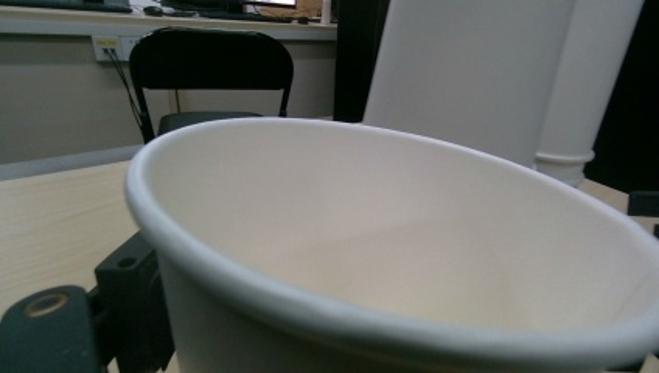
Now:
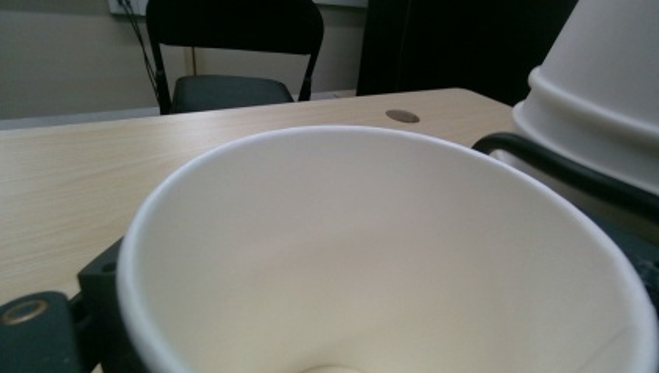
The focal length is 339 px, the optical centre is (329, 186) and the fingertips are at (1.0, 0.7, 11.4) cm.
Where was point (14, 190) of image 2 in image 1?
[17, 229]
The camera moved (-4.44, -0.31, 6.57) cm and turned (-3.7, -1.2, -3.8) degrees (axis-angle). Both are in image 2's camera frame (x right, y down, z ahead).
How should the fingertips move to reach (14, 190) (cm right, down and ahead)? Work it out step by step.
In image 1: (17, 229)
Lens distortion: small, but the parallax is too slight for a reliable depth
Estimated depth ≈ 23.6 cm
Right of the camera ≈ -22.2 cm
Down from the camera ≈ 0.3 cm
From the fingertips = (right, down, depth) - fingertips = (-22.2, 0.3, 23.6) - (1.0, 0.7, 11.4) = (-23.2, -0.4, 12.2) cm
Between the fingers? no
